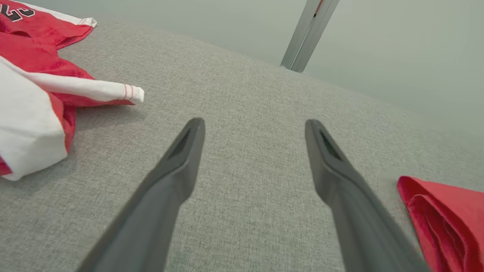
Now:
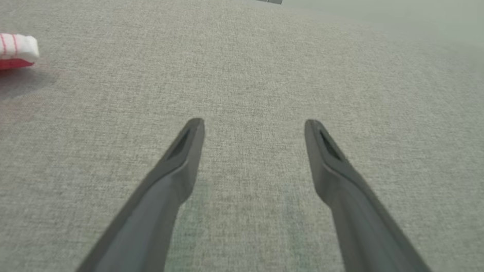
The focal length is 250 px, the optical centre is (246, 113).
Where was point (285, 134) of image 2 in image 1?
[298, 185]
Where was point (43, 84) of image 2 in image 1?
[137, 119]
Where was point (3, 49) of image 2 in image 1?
[125, 94]
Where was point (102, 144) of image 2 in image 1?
hidden
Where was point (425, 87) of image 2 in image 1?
[413, 167]
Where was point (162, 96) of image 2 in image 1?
[215, 141]
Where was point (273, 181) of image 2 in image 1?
[286, 218]
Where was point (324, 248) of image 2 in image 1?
[315, 271]
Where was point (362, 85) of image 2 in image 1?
[361, 157]
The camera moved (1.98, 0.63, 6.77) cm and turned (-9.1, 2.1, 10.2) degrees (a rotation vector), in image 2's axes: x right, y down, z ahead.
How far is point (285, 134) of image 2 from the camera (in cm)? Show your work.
Same point in image 1: (298, 185)
Lens distortion: small
With the camera's turn undone = (298, 185) rotated by (9.1, -2.1, -10.2) degrees = (295, 134)
Shift in x = 295 - 285 = 10 px
Pixels from centre = 295 - 246 = 49 px
Depth = (focal length * move right - pixels from centre * move ahead) / shift = (250 * 1.98 - 49 * 6.77) / 10 = (495 - 331.73) / 10 = 163.27 / 10 = 16.3 cm
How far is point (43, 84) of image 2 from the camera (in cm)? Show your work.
Same point in image 1: (137, 119)
Lens distortion: small
With the camera's turn undone = (137, 119) rotated by (9.1, -2.1, -10.2) degrees = (125, 100)
Shift in x = 125 - 43 = 82 px
Pixels from centre = 125 - 246 = -121 px
Depth = (focal length * move right - pixels from centre * move ahead) / shift = (250 * 1.98 - (-121) * 6.77) / 82 = (495 - (-819.17)) / 82 = 1314.17 / 82 = 16.0 cm
